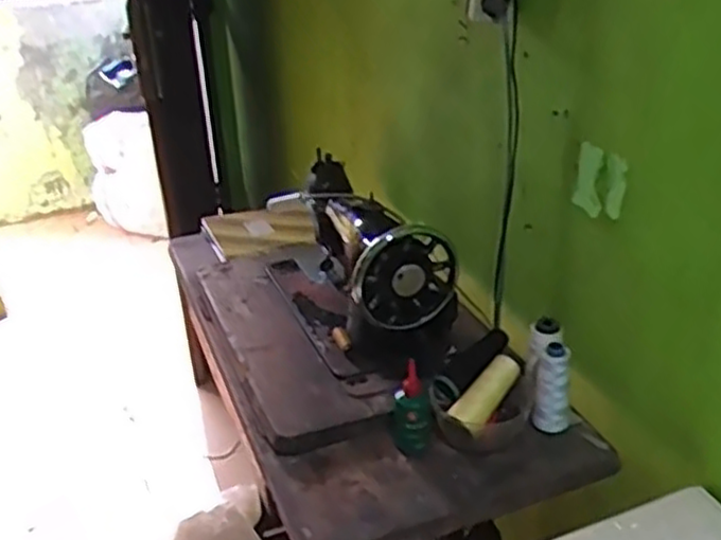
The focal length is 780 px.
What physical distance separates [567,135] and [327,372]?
44.4cm

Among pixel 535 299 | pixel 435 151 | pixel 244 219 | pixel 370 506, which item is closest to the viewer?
pixel 370 506

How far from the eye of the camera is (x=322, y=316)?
3.879 feet

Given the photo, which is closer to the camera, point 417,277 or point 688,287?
point 688,287

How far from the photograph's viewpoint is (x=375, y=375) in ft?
3.479

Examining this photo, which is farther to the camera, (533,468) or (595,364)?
(595,364)

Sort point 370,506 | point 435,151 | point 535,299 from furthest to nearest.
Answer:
point 435,151 > point 535,299 > point 370,506

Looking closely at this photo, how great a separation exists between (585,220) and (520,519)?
0.436m

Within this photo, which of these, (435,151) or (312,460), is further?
(435,151)

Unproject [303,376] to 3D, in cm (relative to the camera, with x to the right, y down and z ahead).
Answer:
(-7.7, 14.5, 106.5)

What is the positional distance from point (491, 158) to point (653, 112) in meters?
0.469

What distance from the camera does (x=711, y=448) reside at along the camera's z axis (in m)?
0.836

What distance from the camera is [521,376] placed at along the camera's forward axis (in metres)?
1.015

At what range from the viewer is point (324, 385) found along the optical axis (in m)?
1.041

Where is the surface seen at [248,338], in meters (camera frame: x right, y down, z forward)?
(-0.166, 0.101, 1.163)

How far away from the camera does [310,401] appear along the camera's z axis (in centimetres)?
101.5

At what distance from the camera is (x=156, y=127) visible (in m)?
2.323

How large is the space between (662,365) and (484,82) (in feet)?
1.727

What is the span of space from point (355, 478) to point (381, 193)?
85.1 cm

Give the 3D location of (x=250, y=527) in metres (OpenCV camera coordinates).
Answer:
(-0.235, 0.553, 1.681)

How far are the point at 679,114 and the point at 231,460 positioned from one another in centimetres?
171.3

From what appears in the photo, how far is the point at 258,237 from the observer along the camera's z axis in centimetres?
152.8

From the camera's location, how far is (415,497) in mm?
876
